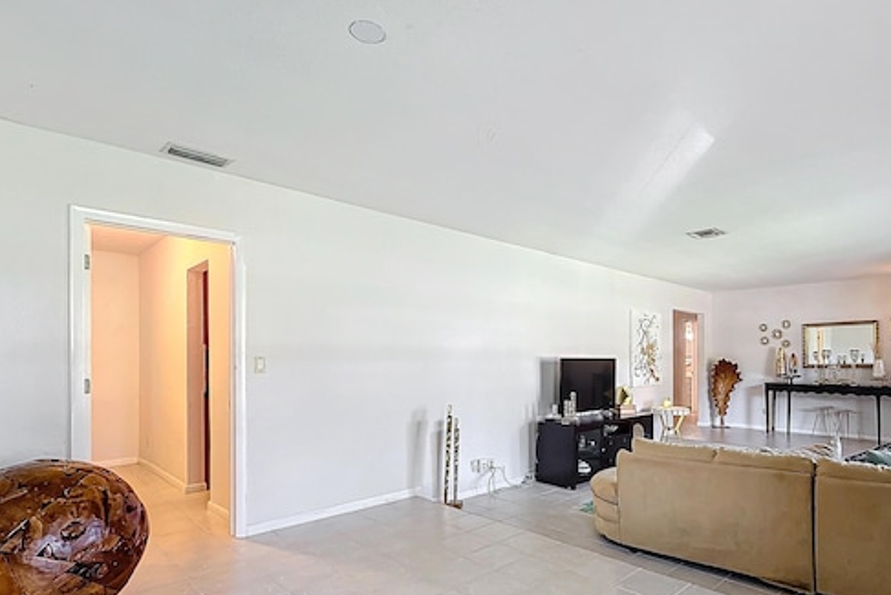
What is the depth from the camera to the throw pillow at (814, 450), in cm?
311.1
